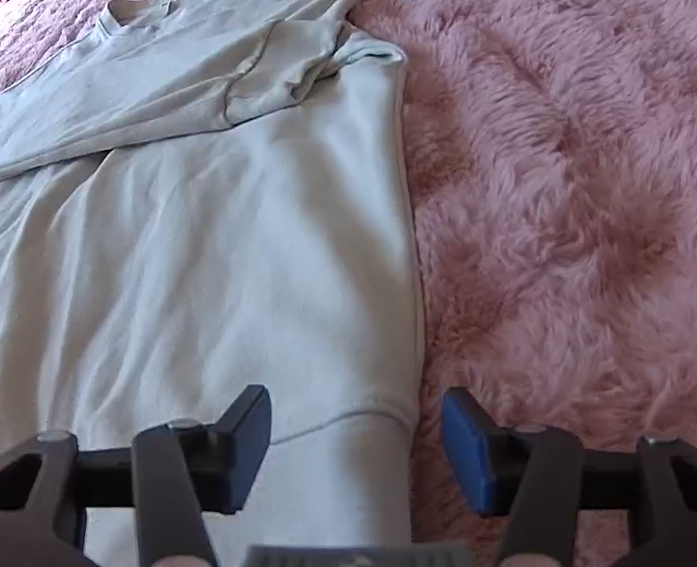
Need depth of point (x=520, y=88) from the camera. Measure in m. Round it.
0.28m
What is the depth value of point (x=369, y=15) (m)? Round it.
0.41m
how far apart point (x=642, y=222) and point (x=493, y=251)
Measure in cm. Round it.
6cm
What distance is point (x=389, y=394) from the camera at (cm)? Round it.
19cm
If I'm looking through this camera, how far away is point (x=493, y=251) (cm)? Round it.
22cm
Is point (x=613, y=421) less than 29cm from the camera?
yes
